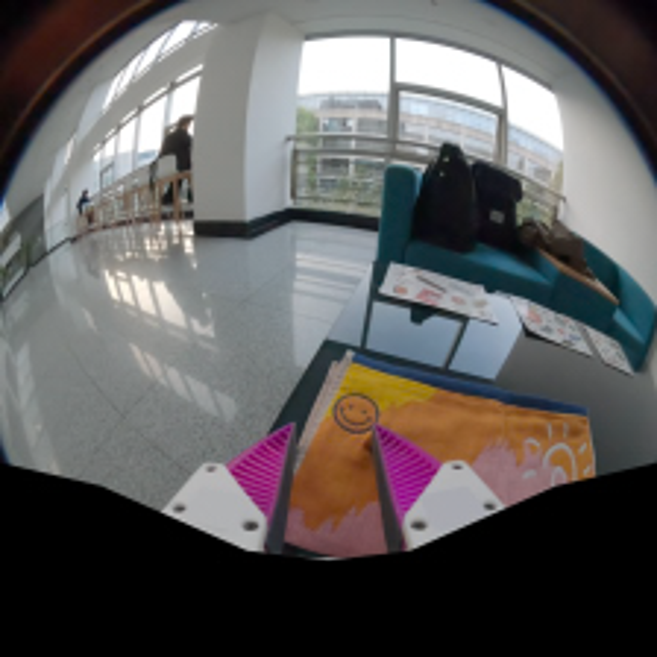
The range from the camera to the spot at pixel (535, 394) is 0.2 m.
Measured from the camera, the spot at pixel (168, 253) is 1.9 m away.
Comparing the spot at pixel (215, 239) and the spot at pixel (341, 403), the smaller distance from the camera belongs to the spot at pixel (341, 403).
